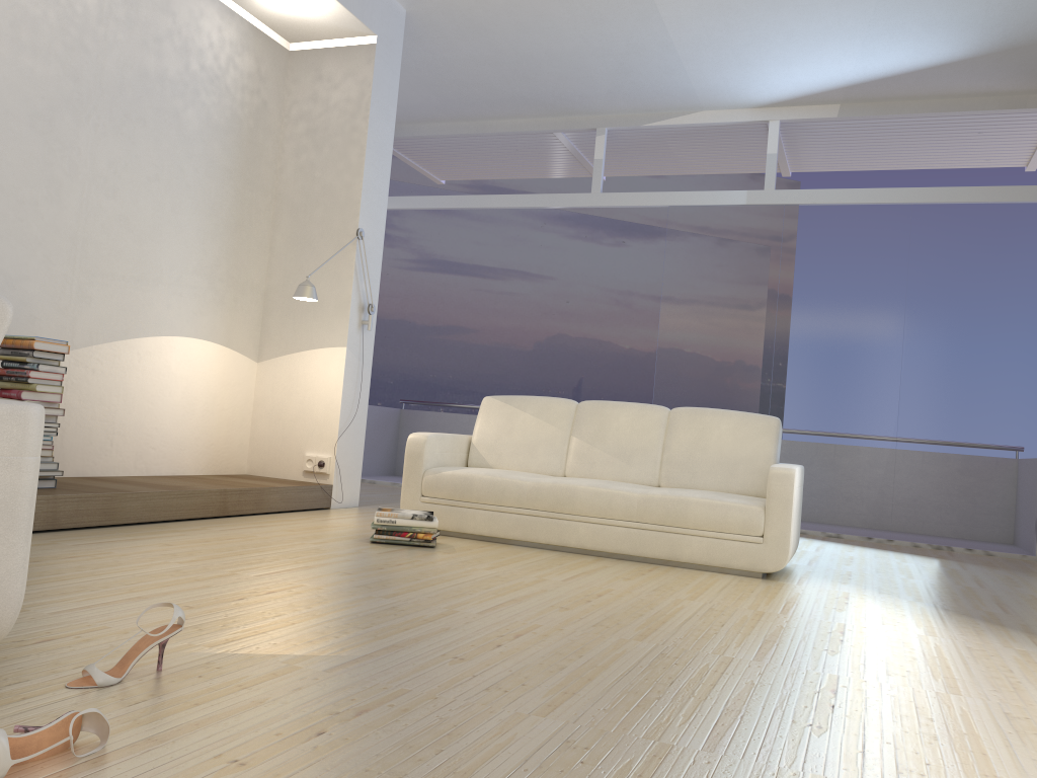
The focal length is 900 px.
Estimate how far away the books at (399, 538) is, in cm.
461.1
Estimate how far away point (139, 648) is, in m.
1.93
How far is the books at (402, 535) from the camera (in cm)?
461.0
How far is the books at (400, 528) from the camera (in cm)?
461.4
